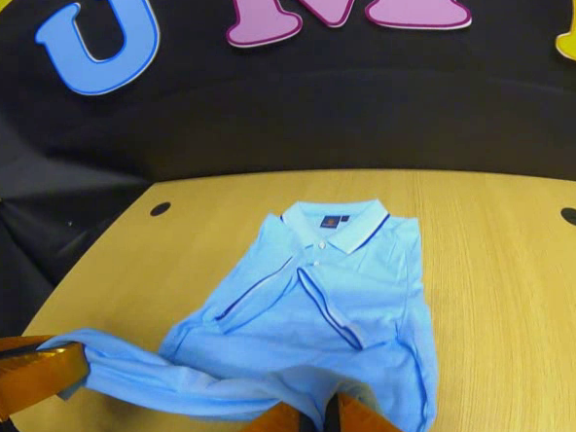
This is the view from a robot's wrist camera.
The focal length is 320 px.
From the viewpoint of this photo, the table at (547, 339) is 23.0 centimetres away.
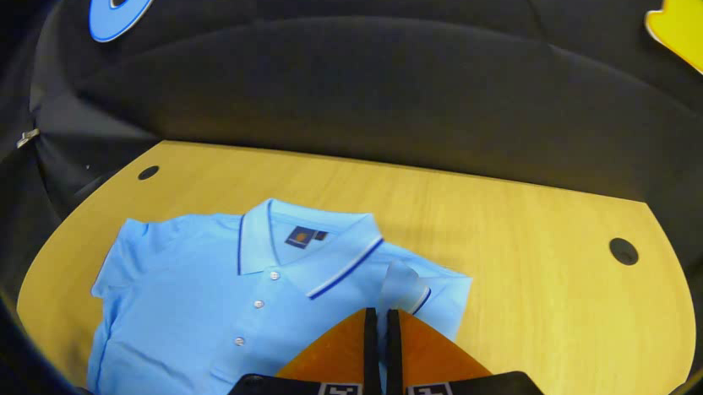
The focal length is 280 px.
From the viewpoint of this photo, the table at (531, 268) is 22.8 centimetres away.
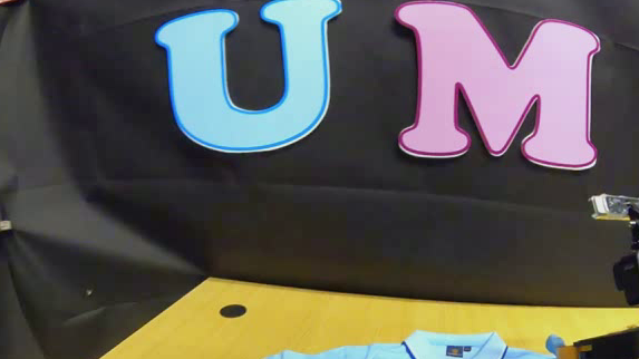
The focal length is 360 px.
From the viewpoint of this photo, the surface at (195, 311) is 62.0 centimetres away.
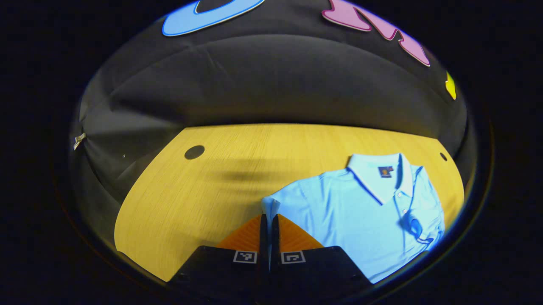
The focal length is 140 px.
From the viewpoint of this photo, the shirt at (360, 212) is 15.6 centimetres away.
